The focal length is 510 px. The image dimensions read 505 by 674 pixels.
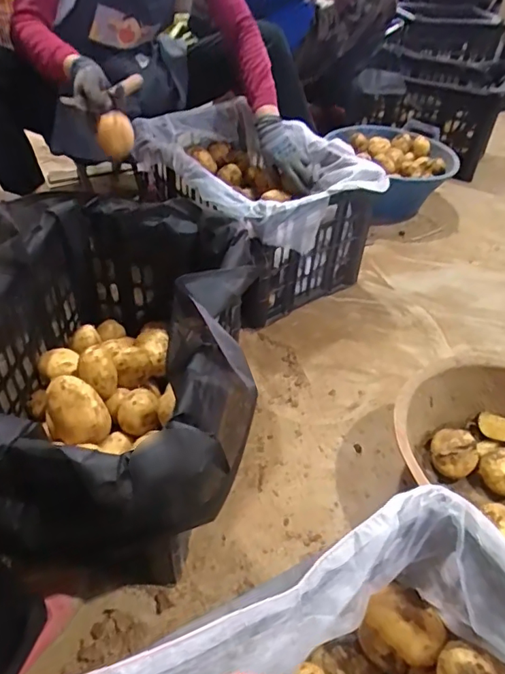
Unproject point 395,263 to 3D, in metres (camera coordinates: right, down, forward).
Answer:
(0.372, -0.193, 1.326)

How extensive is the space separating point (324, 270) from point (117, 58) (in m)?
0.740

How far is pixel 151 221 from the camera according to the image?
87.9 cm

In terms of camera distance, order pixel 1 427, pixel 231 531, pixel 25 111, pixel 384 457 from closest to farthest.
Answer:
pixel 1 427, pixel 231 531, pixel 384 457, pixel 25 111

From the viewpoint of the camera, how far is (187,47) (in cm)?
138.4

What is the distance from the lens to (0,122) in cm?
103.0

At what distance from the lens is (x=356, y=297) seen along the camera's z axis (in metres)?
1.188

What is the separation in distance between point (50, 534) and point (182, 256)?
532 mm

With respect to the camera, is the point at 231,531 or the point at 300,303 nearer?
the point at 231,531

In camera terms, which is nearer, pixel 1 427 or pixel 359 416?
pixel 1 427

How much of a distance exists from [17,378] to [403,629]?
0.637 metres

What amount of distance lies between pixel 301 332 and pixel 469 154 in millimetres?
1047

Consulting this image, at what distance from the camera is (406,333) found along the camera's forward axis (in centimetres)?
112.1

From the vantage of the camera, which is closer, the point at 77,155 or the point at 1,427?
the point at 1,427

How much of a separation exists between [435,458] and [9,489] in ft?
2.087

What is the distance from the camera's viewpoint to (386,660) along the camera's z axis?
1.885ft

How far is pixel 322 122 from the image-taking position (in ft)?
6.545

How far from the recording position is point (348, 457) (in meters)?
0.880

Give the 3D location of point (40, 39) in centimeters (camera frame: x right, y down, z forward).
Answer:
(-41.0, -57.5, 98.4)

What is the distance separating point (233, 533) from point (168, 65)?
1.169 meters

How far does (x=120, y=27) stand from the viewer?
1.200 meters

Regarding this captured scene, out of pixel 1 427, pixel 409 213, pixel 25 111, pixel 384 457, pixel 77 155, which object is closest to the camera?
pixel 1 427

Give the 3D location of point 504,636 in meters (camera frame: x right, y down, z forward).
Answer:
(0.232, 0.275, 0.468)
